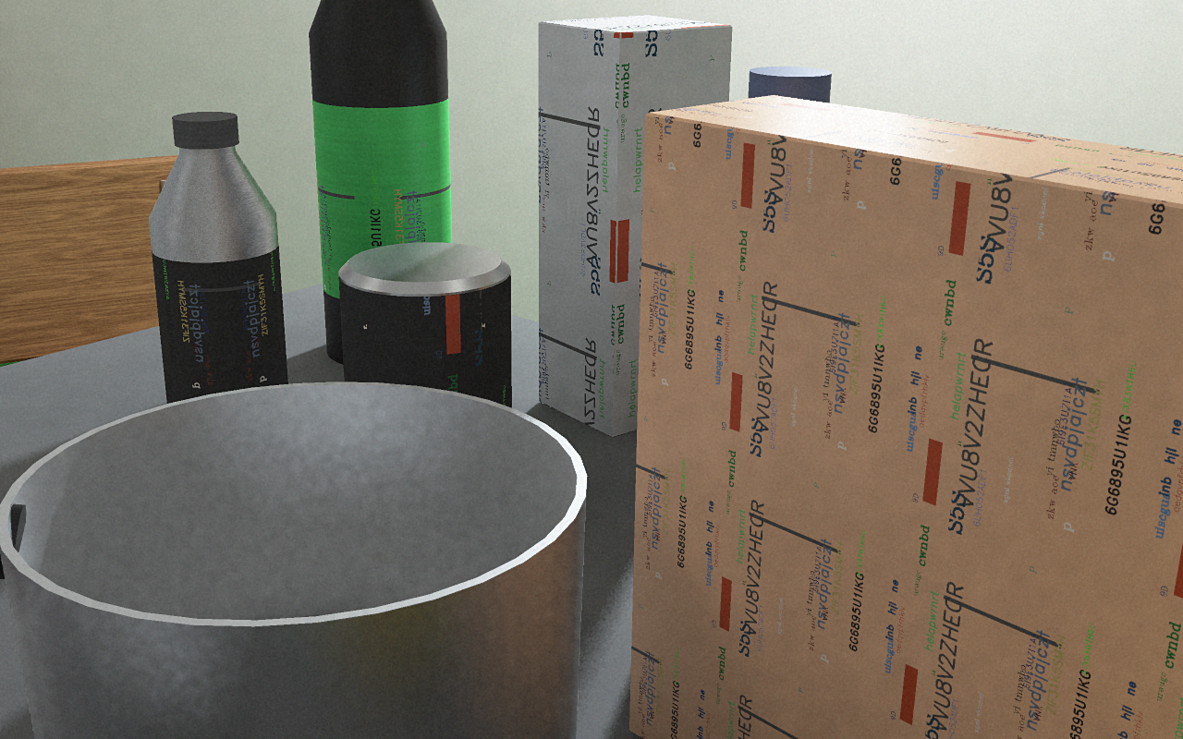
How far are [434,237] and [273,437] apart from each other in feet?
0.990

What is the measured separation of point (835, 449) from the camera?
35.3cm

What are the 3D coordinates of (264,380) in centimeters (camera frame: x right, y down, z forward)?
(-16.2, 0.5, 66.6)

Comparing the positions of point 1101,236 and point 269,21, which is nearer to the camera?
point 1101,236

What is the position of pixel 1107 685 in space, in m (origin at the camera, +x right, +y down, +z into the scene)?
(0.119, 0.073, 0.309)

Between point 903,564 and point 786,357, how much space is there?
0.203 feet

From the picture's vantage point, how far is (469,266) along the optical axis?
57.4 centimetres

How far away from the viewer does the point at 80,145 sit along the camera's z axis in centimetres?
334.4

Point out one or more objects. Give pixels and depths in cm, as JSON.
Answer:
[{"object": "box", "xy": [605, 194], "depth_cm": 64.7}]

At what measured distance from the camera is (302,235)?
324.1cm

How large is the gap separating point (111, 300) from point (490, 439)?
1.558 m

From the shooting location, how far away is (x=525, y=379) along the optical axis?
0.763 metres

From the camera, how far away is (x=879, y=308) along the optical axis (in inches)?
13.09

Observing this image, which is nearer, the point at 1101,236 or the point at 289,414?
the point at 1101,236

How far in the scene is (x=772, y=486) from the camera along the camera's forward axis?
14.66 inches

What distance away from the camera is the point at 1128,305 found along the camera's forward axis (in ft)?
0.935

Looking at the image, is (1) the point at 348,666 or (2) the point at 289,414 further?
(2) the point at 289,414

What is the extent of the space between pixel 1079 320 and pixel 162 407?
0.988 ft
